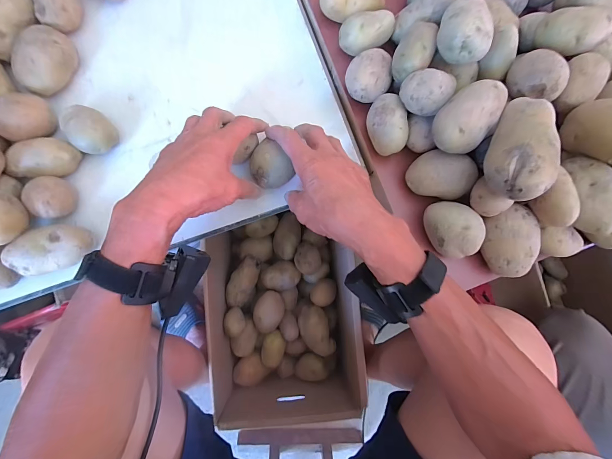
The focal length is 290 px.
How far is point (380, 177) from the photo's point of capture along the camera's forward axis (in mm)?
397

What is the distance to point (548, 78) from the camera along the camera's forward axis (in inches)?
12.71

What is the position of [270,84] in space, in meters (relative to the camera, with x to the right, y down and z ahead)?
(-0.050, -0.205, 0.413)

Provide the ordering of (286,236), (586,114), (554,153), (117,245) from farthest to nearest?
(286,236)
(586,114)
(554,153)
(117,245)

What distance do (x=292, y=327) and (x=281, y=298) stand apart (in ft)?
0.22

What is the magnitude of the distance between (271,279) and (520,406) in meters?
0.48

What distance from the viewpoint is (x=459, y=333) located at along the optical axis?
250mm

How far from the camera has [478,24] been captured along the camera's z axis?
0.31 metres

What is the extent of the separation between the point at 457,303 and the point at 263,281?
0.46m

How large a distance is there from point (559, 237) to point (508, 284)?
12.09 inches

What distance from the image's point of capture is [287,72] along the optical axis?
0.42 metres

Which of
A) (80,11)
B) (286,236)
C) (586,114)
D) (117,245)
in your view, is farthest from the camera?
(286,236)

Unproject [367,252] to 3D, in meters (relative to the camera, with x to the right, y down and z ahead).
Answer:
(0.056, 0.021, 0.263)

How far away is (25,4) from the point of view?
36.3 centimetres

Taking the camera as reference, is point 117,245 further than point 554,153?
No

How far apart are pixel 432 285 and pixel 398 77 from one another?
0.26 metres

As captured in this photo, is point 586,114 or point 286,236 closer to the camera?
point 586,114

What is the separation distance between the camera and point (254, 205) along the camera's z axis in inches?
15.33

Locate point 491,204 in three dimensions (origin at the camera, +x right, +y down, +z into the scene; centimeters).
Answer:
(20.5, -2.8, 32.3)

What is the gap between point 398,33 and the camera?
0.39m

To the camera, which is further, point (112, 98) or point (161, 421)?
point (112, 98)

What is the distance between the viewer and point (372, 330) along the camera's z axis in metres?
0.71

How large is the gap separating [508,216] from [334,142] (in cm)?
22.0
